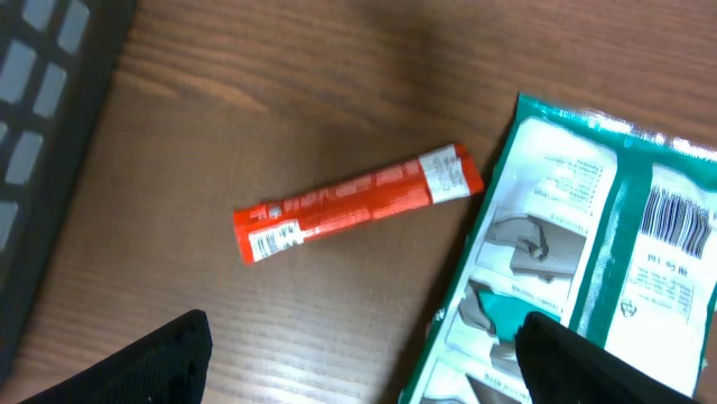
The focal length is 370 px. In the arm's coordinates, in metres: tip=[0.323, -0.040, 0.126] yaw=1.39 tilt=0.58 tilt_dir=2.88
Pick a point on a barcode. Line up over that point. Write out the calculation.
Barcode: pixel (676, 219)
Where the gripper would land: (348, 281)
Gap right in the image ≈ 0.183 m
Gap up in the image ≈ 0.039 m
Image right, in the arm's axes = (cos(yaw), sin(yaw)) = (cos(1.39), sin(1.39)) = (0.180, 0.984)
Image up, in the arm's axes = (-sin(yaw), cos(yaw)) = (-0.984, 0.180)
Move = gap right × image right + gap up × image up = 0.183 × (0.180, 0.984) + 0.039 × (-0.984, 0.180) = (-0.005, 0.187) m
New position = tip + move = (0.323, -0.040) + (-0.005, 0.187) = (0.318, 0.147) m
Length of the move = √((-0.005)² + 0.187²) = 0.187 m
Lined up before the move (within 0.02 m)? 0.187 ≥ 0.02, so no
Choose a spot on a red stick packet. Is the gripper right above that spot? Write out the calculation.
Red stick packet: pixel (437, 178)
Where the gripper would land: (348, 281)
Gap right in the image ≈ 0.055 m
Gap up in the image ≈ 0.064 m
Image right, in the arm's axes = (cos(yaw), sin(yaw)) = (cos(1.39), sin(1.39)) = (0.180, 0.984)
Image up, in the arm's axes = (-sin(yaw), cos(yaw)) = (-0.984, 0.180)
Move = gap right × image right + gap up × image up = 0.055 × (0.180, 0.984) + 0.064 × (-0.984, 0.180) = (-0.053, 0.066) m
New position = tip + move = (0.323, -0.040) + (-0.053, 0.066) = (0.270, 0.026) m
Length of the move = √((-0.053)² + 0.066²) = 0.085 m
Lined up (within 0.02 m)? 0.085 ≥ 0.02, so no
